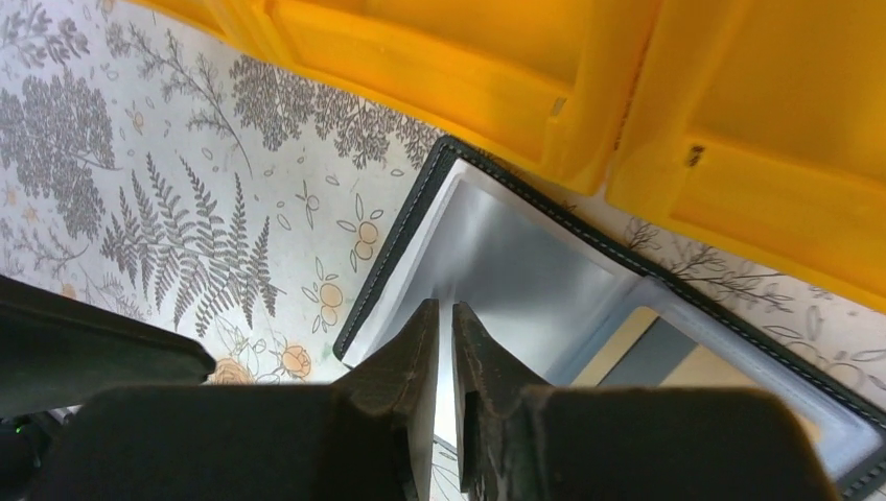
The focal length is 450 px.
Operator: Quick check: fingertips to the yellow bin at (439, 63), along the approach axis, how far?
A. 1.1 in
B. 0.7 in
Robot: A
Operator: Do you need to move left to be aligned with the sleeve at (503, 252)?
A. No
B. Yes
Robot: A
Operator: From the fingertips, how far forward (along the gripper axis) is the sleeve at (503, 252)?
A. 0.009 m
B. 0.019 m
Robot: B
